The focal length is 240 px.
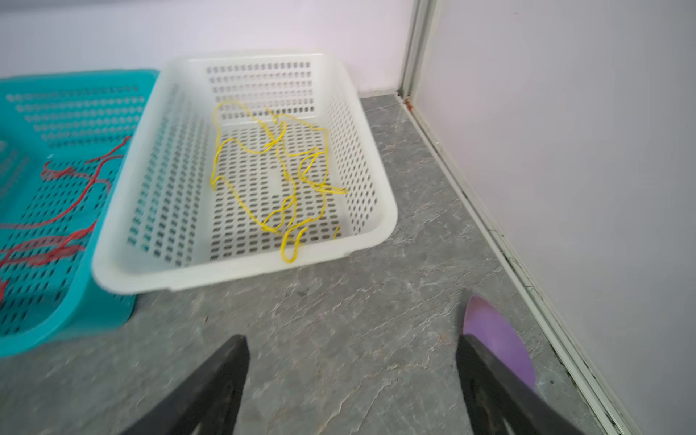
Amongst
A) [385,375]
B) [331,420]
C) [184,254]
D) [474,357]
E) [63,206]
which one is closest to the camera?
[474,357]

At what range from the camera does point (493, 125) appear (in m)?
0.360

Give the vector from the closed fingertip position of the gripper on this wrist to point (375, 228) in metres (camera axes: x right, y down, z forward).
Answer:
(0.023, -0.033, 0.134)

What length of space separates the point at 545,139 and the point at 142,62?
1.988ft

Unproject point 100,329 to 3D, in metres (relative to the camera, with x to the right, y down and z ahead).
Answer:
(-0.252, 0.113, 0.244)

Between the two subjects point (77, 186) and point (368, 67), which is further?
point (368, 67)

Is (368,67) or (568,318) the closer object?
(568,318)

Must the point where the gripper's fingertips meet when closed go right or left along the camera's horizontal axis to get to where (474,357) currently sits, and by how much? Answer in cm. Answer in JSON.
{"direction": "right", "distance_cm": 3.8}

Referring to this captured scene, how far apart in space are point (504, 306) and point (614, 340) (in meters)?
0.102

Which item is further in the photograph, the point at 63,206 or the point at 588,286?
the point at 63,206

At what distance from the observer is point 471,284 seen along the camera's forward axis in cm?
31.2

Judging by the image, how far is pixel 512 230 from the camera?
0.352 m

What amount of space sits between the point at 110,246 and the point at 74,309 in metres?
0.046

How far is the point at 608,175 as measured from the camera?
241 mm

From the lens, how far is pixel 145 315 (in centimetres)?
27.6

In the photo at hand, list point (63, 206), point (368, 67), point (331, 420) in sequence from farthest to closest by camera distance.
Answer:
1. point (368, 67)
2. point (63, 206)
3. point (331, 420)

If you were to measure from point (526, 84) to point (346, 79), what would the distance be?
23.6 cm

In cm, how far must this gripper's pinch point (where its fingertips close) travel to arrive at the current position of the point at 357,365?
19.6

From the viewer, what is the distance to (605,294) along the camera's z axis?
0.852ft

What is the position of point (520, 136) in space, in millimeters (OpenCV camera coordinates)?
(223, -90, 323)

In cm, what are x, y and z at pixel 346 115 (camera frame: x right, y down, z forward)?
(-0.7, -12.2, 34.0)

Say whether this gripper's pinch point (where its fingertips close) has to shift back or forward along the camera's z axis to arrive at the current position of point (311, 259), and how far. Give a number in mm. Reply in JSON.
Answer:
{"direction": "forward", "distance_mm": 115}

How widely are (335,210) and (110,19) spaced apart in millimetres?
419

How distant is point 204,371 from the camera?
7.2 cm

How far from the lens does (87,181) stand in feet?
1.210

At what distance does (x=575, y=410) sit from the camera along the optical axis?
25.0 centimetres

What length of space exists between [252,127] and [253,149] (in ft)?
0.186
